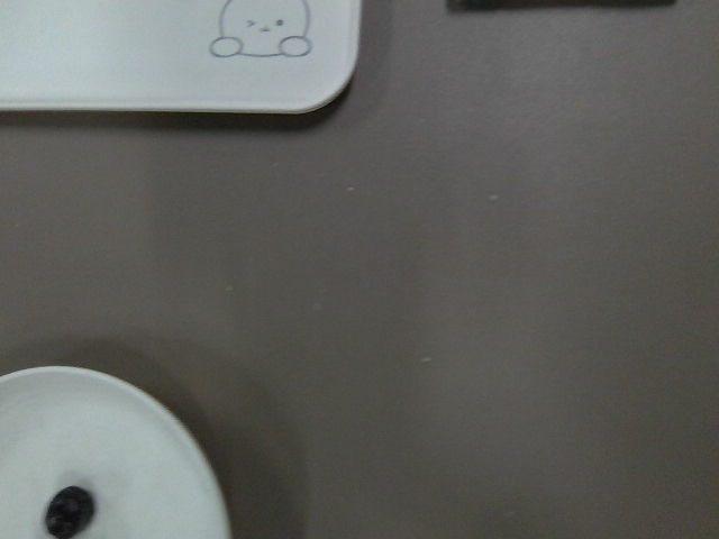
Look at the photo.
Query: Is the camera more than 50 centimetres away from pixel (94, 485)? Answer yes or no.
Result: No
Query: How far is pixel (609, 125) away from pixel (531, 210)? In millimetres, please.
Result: Approximately 60 millimetres.
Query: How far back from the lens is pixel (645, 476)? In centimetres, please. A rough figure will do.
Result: 27 centimetres or so.
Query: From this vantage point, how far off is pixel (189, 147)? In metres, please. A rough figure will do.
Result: 0.30 metres.
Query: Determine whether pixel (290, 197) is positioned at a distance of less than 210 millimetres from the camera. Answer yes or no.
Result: No
